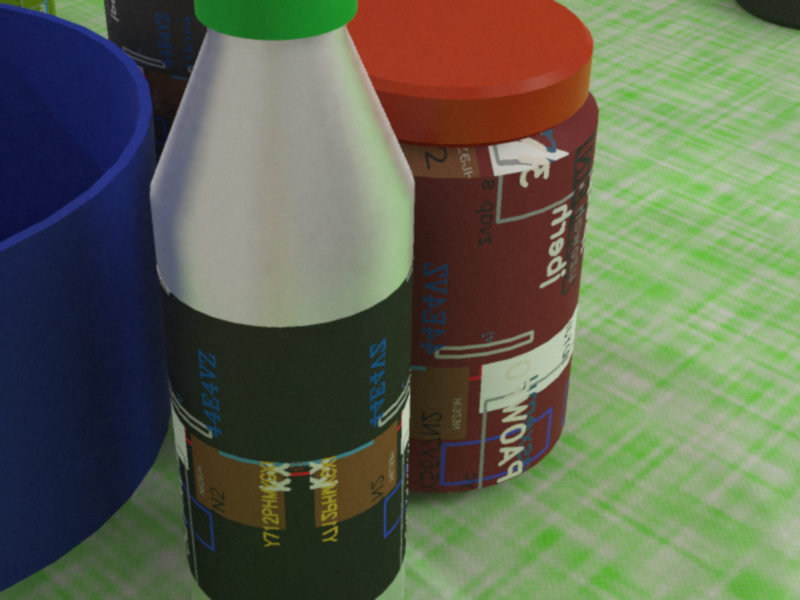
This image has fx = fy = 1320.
Depth to the jar @ column 487, row 221, please. -> 12.0 inches
For my depth test, please say which of the spot at pixel column 38, row 276 and the spot at pixel column 691, row 30 is the farther object. -> The spot at pixel column 691, row 30
Next, the distance between the jar @ column 487, row 221 and the spot at pixel column 605, row 482. -> 3.8 inches
In three-dimensional space, how far apart are the spot at pixel column 195, row 42 and the spot at pixel column 203, row 27? -> 0.2 inches
Find which of the spot at pixel column 325, row 369 and the spot at pixel column 195, row 42 lies farther from the camera. -> The spot at pixel column 195, row 42
